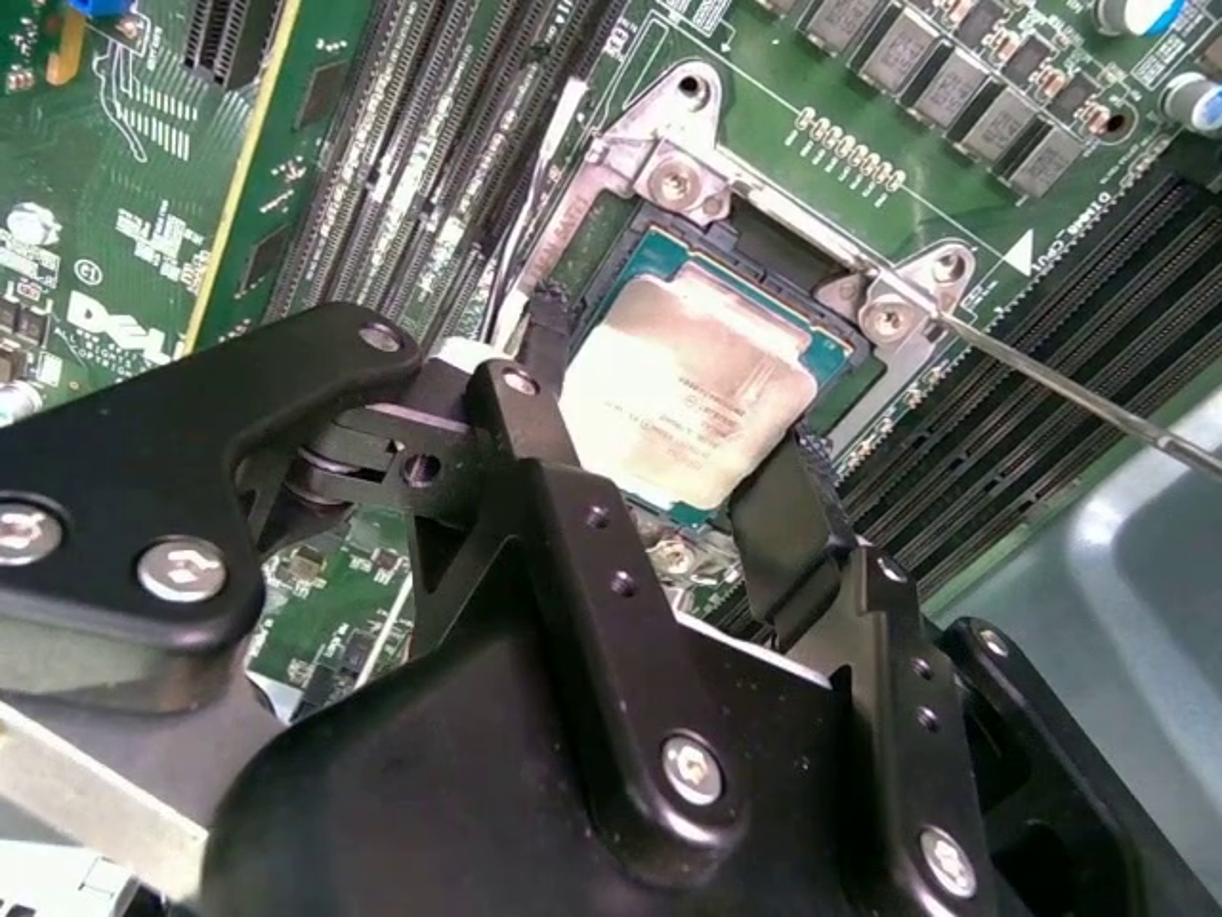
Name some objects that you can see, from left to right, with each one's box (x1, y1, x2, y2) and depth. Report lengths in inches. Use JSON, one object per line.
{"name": "green motherboard", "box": [0, 0, 1222, 716], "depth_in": 5.4}
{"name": "metal CPU socket bracket", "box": [496, 61, 974, 348], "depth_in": 4.9}
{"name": "metal lever rod", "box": [938, 311, 1222, 481], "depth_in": 3.5}

